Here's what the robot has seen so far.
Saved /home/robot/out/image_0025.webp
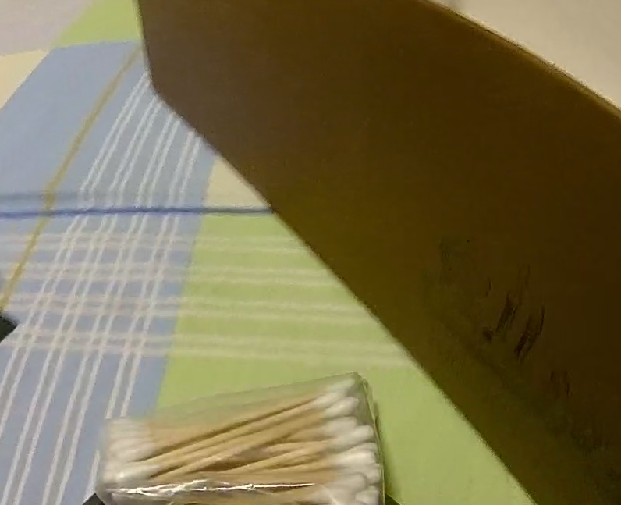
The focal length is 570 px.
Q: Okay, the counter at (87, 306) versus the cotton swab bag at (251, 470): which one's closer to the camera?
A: The cotton swab bag.
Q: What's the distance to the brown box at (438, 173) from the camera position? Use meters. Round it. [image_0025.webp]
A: 0.15 m.
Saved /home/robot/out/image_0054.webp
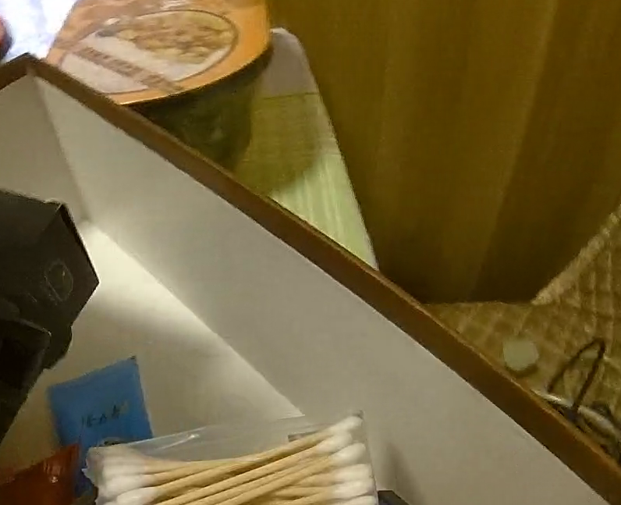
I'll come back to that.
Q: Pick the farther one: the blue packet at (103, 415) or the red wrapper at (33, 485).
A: The blue packet.
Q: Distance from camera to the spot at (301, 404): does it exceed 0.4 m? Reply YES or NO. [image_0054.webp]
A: NO.
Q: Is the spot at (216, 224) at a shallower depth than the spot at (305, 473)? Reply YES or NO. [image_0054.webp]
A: NO.
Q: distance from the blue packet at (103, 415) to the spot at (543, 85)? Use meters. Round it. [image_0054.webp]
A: 0.56 m.
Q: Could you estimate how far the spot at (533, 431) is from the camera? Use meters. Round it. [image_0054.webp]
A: 0.13 m.
